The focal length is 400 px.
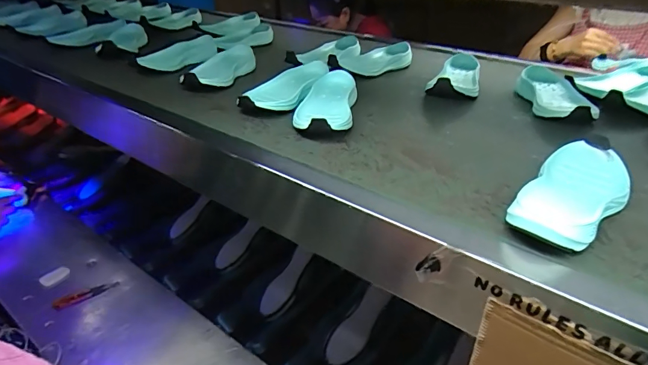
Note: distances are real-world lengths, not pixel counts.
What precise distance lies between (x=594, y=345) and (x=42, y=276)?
102.5cm

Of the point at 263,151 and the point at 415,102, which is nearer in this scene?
the point at 263,151

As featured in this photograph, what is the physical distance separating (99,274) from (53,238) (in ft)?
0.708

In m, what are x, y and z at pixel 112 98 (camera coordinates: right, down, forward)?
(-0.360, -0.143, 0.689)

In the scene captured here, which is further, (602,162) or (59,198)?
(59,198)

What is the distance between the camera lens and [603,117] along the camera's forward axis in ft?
2.140

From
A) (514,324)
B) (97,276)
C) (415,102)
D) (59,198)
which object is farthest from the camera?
(59,198)

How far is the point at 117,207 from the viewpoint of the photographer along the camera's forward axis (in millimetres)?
1246

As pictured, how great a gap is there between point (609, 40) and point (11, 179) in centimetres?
160.9

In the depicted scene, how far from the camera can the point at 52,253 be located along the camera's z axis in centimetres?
97.2

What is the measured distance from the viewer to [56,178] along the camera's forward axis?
51.24 inches

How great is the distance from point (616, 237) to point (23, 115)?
6.382ft

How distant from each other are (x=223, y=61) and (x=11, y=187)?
2.331 feet

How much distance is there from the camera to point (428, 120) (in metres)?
0.649

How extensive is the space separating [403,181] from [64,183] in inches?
48.34

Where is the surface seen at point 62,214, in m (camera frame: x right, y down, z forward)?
(-0.702, 0.087, 1.089)

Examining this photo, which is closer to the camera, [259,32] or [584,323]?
[584,323]

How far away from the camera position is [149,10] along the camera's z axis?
134.7 cm

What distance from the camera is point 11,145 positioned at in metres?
1.597

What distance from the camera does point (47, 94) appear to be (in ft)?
2.700

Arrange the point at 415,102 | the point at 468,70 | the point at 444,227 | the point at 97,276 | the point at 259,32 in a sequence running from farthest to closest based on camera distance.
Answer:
the point at 259,32
the point at 97,276
the point at 468,70
the point at 415,102
the point at 444,227

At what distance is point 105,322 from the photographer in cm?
80.7

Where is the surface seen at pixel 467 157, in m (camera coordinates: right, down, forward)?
(0.190, -0.033, 0.537)
